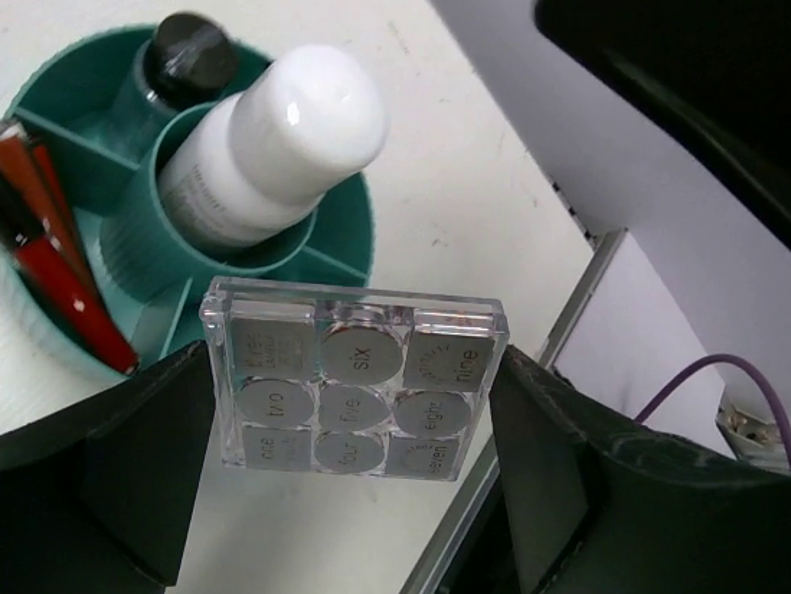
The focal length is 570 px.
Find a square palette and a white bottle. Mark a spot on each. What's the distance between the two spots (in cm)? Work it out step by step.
Square palette: pixel (340, 379), depth ≈ 13.7 cm
White bottle: pixel (262, 157), depth ≈ 15.1 cm
Difference across the image ≈ 6.1 cm
Depth difference = 15.1 − 13.7 = 1.4 cm
Distance = √(difference across the image² + depth difference²) = √(6.1² + 1.4²) = 6.3 cm
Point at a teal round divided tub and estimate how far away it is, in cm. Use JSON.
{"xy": [150, 276], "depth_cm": 22.1}
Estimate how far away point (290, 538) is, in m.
0.31
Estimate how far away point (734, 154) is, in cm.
8.2
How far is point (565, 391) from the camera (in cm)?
10.6
